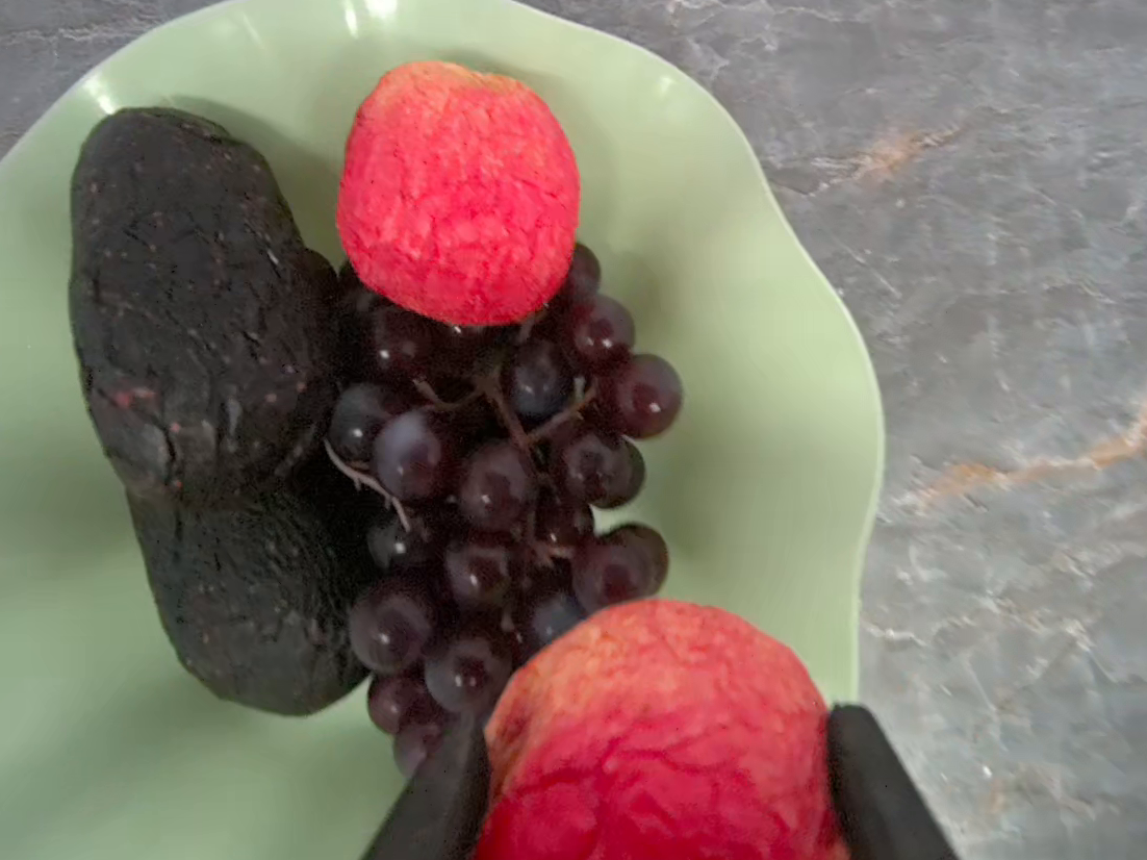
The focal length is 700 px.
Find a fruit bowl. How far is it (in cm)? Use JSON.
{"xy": [130, 831], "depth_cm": 16.0}
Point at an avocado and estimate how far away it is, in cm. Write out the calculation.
Pixel: (200, 284)
Endpoints: (198, 116), (207, 504)
Size in pixels = √((207 − 198)² + (504 − 116)²) = 388 px
Actual size ≈ 8.0 cm
Distance from the camera = focal length × actual size ÷ size in pixels = 700 × 8.0 ÷ 388 = 14.4 cm
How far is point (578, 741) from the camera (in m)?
0.077
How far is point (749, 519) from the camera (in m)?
0.175
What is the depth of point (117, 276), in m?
0.133
